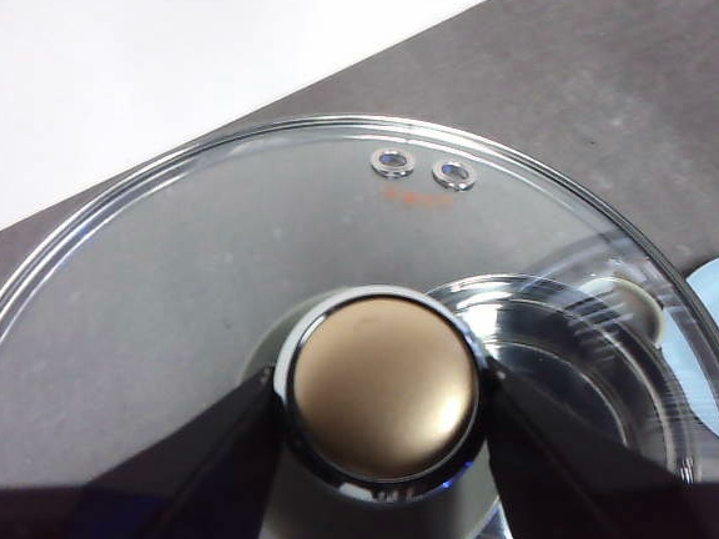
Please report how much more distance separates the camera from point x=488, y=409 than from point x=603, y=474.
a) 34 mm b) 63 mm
a
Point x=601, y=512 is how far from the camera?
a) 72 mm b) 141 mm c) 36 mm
a
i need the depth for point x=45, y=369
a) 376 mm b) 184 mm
b
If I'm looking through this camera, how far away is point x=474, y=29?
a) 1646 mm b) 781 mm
b
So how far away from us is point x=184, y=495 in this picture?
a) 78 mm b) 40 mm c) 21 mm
a
